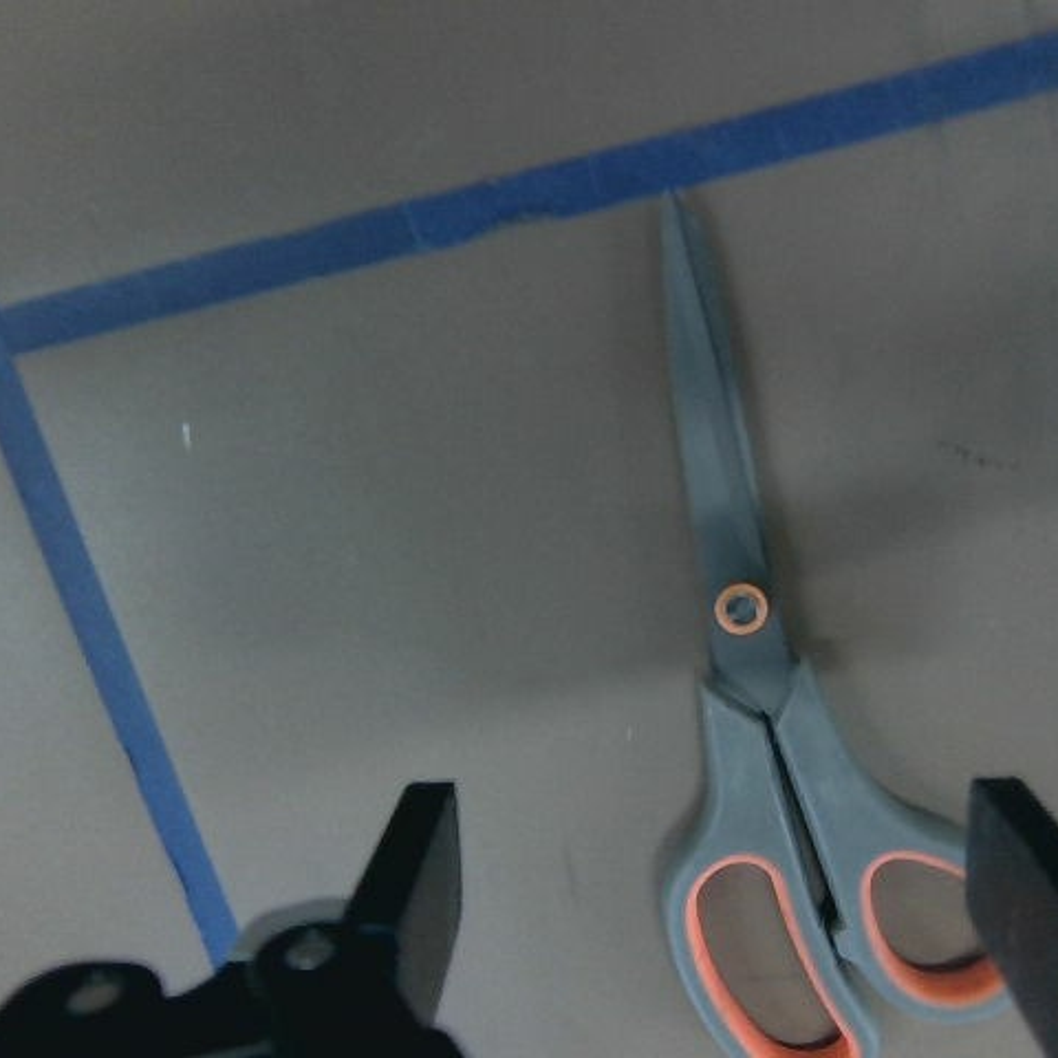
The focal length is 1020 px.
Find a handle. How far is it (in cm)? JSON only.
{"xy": [743, 827], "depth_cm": 21.9}
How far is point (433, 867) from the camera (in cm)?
13.4
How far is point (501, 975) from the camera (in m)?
0.24
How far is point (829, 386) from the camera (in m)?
0.20
